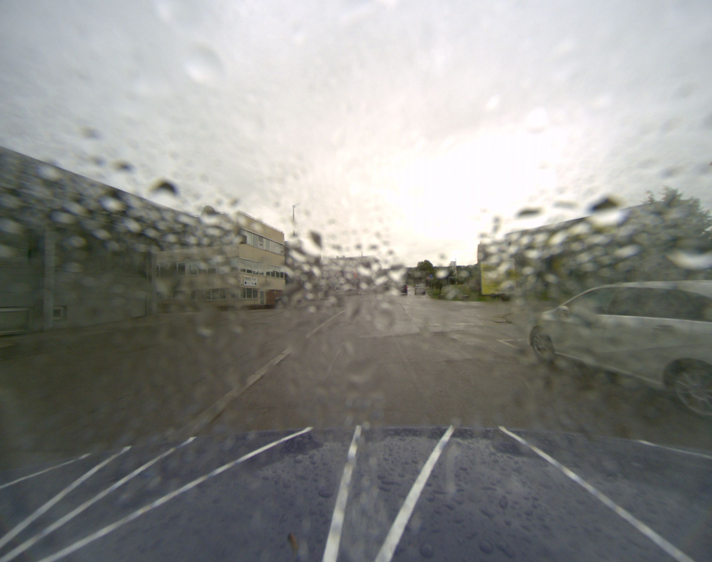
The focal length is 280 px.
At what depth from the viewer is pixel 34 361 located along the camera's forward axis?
679 cm

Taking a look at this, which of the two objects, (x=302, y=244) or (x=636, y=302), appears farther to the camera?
(x=302, y=244)

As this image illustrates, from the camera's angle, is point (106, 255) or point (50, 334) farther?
point (106, 255)

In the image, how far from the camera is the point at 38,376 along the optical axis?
5.56 meters

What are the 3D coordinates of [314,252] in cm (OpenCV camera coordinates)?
(-737, -502, 4985)

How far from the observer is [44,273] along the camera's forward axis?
38.1 feet

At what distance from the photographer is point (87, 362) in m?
6.61

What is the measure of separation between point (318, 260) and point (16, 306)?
4147 centimetres

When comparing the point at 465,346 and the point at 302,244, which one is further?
the point at 302,244

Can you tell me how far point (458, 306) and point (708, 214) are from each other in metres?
14.6

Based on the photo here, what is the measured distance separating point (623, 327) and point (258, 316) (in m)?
15.2

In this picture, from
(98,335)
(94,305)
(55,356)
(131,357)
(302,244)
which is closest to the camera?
(131,357)

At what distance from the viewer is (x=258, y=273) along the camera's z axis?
112 ft

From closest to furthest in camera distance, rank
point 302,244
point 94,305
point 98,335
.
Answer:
point 98,335 → point 94,305 → point 302,244

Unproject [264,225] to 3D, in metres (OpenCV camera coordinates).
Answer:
(-11.09, -6.64, 33.99)

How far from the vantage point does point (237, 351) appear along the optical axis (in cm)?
707

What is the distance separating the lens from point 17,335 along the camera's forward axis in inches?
430

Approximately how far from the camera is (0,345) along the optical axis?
9523 mm

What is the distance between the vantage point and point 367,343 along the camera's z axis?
8755mm

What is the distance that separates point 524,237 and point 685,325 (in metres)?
39.6

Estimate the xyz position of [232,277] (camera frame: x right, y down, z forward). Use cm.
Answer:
(-1290, -33, 2920)

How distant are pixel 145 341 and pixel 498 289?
97.0 ft

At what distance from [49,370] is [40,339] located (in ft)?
22.9
